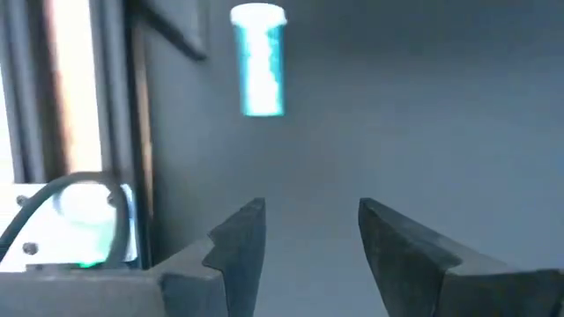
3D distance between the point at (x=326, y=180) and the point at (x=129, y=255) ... 13 centimetres.
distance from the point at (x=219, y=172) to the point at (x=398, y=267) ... 14 centimetres.
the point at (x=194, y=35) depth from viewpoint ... 18 centimetres.
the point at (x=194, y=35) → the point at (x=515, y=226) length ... 26 centimetres.
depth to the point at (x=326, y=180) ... 20 centimetres.
